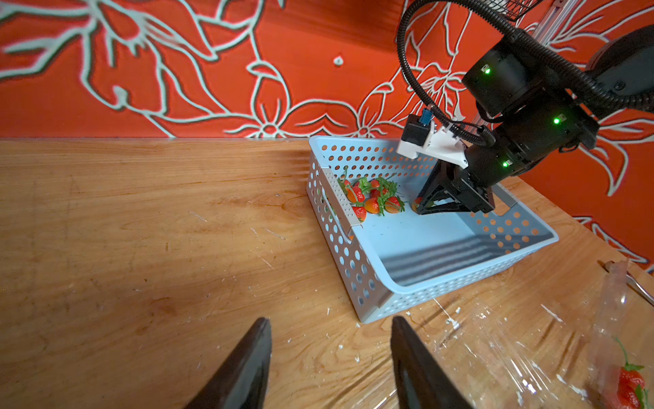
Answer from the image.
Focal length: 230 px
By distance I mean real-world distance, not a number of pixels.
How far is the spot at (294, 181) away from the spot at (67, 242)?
24.5 centimetres
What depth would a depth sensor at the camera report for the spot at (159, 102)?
33.4 centimetres
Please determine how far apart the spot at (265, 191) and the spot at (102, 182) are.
18.1 centimetres
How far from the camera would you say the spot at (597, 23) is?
52.4 centimetres
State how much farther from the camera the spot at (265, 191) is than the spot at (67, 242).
11.5 centimetres
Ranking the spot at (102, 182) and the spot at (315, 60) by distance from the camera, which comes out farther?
The spot at (315, 60)
